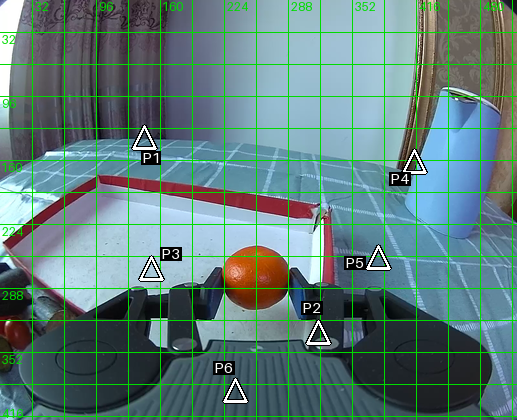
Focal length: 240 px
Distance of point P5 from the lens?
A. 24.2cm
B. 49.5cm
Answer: A
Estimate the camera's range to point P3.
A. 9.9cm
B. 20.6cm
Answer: B
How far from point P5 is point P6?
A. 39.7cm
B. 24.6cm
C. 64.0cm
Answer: B
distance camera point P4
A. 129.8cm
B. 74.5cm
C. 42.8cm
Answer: B
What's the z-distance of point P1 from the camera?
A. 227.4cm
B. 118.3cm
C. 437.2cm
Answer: B
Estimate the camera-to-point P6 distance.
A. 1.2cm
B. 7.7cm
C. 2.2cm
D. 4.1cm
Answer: D
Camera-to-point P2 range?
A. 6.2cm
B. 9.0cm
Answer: A
